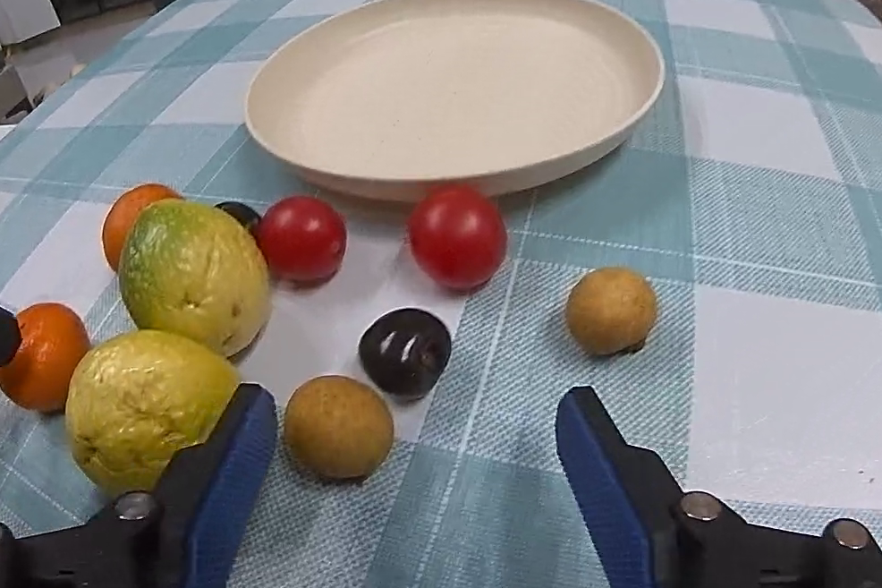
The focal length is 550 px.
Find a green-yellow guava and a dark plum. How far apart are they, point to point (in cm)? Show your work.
Green-yellow guava: pixel (195, 276), depth ≈ 14.4 cm
Dark plum: pixel (403, 340), depth ≈ 14.4 cm
Difference across the image ≈ 6.0 cm
Depth difference = 14.4 − 14.4 = 0.0 cm
Total distance = √(difference across the image² + depth difference²) = √(6.0² + 0.0²) = 6.0 cm
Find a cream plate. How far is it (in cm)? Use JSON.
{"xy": [455, 92], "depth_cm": 26.0}
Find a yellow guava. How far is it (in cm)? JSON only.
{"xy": [146, 410], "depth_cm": 11.4}
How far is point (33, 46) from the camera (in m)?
2.78
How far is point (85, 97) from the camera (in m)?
0.38
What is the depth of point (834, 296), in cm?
14.8
